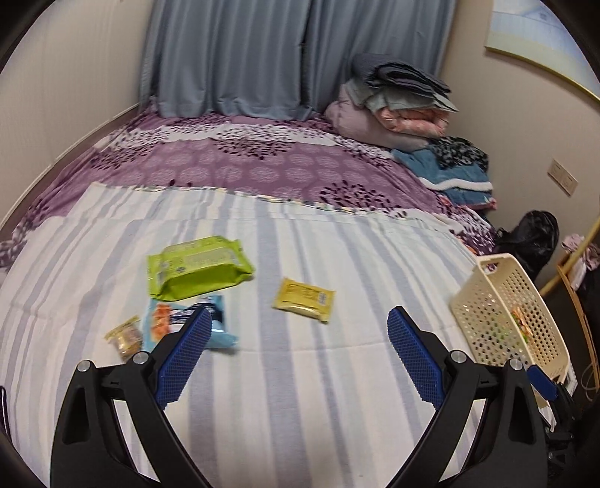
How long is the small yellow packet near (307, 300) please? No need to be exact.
Looks like 7cm.
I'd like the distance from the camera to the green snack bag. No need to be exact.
Around 27cm.
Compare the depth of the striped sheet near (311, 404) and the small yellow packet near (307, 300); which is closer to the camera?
The striped sheet, it seems.
